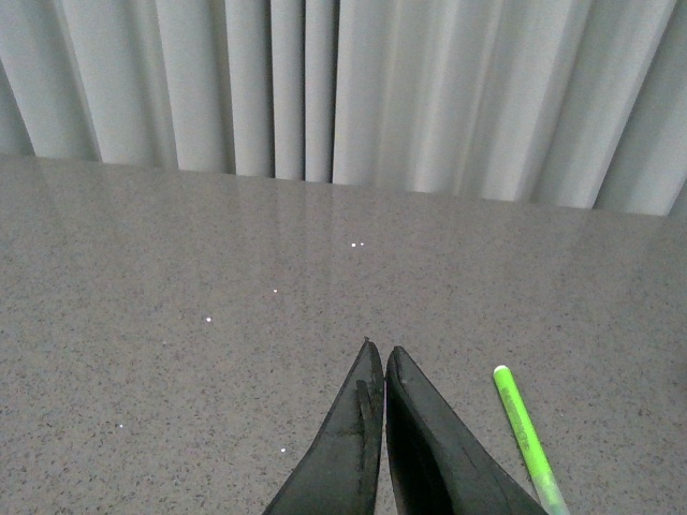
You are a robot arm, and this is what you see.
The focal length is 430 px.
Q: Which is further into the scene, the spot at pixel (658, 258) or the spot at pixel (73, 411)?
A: the spot at pixel (658, 258)
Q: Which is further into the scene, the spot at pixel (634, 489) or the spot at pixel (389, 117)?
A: the spot at pixel (389, 117)
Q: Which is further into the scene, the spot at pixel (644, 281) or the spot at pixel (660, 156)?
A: the spot at pixel (660, 156)
